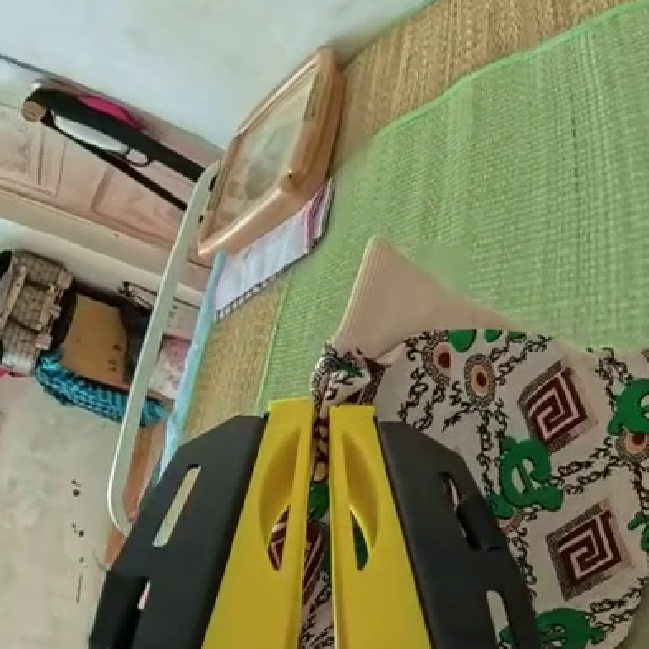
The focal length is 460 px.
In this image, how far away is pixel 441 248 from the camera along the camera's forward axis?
49.5 centimetres

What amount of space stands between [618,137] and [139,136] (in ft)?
3.820

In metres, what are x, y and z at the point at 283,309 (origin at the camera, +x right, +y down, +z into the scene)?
(-0.066, -0.024, 0.742)

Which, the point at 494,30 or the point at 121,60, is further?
the point at 121,60

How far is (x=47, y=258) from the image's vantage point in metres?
2.083

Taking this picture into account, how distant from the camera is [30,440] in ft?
8.335

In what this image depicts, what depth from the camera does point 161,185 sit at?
1340mm

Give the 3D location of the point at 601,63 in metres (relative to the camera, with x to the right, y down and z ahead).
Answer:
(0.275, -0.278, 0.391)

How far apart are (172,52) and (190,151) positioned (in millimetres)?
351

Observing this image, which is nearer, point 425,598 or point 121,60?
point 425,598

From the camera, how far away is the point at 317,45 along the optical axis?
87.4 cm

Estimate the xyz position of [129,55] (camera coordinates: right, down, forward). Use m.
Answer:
(-0.442, -0.646, 0.955)

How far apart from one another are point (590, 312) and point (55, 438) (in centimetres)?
310.5

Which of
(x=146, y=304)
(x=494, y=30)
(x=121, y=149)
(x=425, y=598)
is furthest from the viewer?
(x=146, y=304)

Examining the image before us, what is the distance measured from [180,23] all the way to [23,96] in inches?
24.05

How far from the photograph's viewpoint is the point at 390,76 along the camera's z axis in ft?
2.385

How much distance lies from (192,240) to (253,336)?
0.418 meters

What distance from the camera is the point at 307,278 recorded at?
28.01 inches

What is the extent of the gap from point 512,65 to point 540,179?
19.3cm

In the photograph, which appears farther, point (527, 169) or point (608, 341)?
point (527, 169)

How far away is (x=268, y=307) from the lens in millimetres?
792

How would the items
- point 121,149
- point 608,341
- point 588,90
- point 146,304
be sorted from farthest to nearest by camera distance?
point 146,304, point 121,149, point 588,90, point 608,341

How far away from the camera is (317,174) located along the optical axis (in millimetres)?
764
